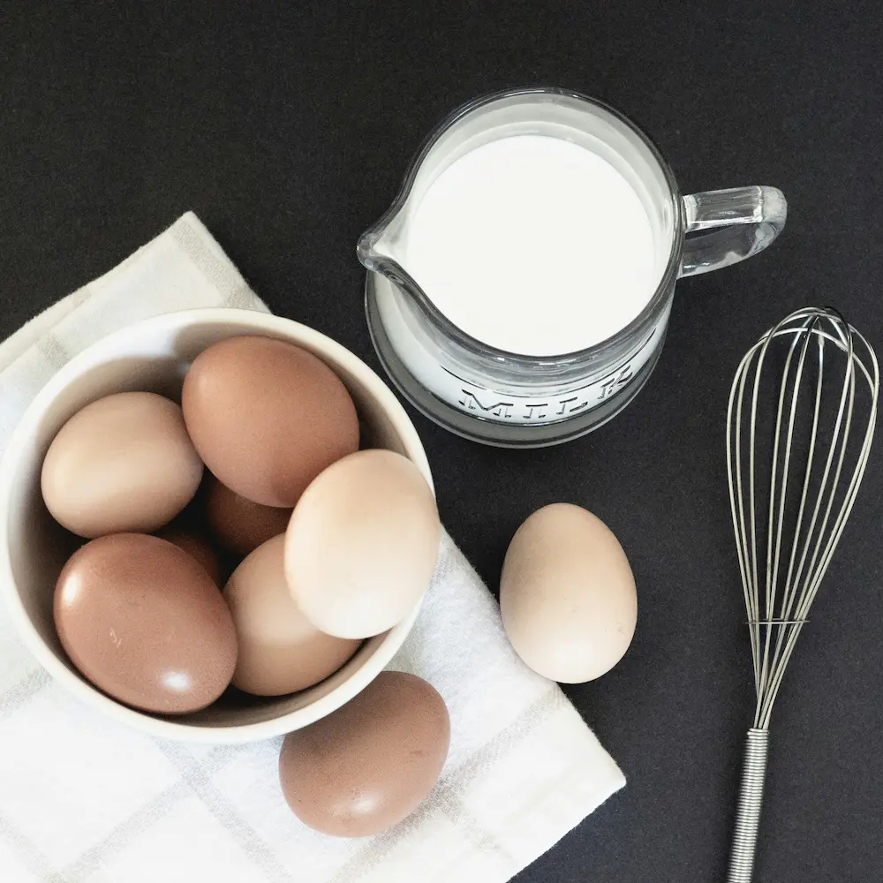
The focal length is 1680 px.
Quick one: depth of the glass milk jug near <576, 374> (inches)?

Estimated at 21.0 inches.

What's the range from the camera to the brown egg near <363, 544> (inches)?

It's 17.5 inches away.

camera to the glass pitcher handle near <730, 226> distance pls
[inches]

Around 22.4 inches.

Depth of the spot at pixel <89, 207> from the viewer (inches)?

The spot at pixel <89, 207> sits about 23.5 inches away.

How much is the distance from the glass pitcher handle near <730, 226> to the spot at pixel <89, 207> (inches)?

Approximately 8.9 inches.

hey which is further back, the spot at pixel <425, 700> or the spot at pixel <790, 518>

The spot at pixel <790, 518>.

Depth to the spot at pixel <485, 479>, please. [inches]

Its depth is about 23.3 inches.

